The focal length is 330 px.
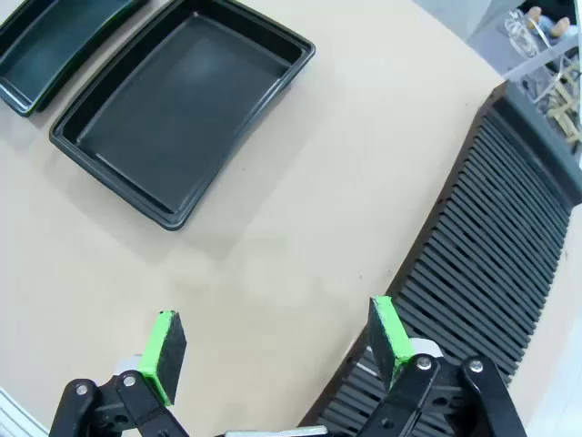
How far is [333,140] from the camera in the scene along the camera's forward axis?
10.72 inches

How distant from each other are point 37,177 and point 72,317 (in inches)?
4.80

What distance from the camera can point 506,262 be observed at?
270mm

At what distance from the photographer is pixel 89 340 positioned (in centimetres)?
21.4

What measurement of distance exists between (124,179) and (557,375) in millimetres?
543

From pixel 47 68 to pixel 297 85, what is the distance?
246mm

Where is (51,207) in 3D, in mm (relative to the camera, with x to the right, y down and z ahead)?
(-198, -15, 220)

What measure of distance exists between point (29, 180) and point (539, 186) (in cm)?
50.5

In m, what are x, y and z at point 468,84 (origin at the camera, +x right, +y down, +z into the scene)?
(0.202, -0.162, 0.316)

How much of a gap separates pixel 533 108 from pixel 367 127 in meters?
0.199

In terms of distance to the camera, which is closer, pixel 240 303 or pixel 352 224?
pixel 240 303

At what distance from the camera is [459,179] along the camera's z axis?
26.9cm

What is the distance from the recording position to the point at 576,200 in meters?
0.289

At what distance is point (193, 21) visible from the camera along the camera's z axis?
260 millimetres

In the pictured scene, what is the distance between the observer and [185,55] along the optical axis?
0.255 m

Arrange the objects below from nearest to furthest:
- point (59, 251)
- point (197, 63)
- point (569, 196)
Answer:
point (59, 251), point (197, 63), point (569, 196)

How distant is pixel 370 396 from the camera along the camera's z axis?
0.230 m

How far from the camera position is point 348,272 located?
0.260 meters

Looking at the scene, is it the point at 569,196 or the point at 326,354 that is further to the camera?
the point at 569,196

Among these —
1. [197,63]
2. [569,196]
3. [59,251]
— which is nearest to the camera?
[59,251]

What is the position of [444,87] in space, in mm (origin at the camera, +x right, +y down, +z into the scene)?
(163, -148, 307)

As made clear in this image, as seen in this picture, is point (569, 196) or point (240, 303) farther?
point (569, 196)

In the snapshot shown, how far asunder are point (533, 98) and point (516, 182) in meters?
1.778
